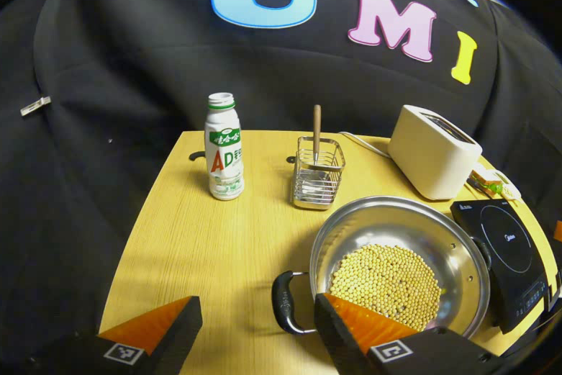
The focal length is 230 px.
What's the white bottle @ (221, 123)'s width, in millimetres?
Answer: 52 millimetres
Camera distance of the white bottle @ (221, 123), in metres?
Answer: Roughly 0.308 metres.
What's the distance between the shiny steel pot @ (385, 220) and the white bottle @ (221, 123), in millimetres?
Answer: Around 290 millimetres.
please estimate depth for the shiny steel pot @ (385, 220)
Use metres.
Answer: That's 0.318 metres.
